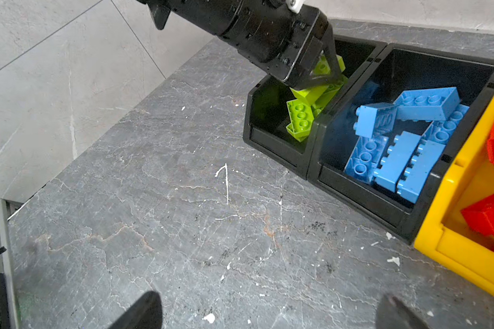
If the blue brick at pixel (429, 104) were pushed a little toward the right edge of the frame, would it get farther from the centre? Yes.
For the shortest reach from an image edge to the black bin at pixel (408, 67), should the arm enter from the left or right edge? Right.
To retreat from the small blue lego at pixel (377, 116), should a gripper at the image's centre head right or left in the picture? Left.
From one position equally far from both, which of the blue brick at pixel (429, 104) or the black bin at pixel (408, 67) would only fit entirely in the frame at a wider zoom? The black bin.
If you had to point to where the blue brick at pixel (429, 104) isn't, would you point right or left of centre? Left.
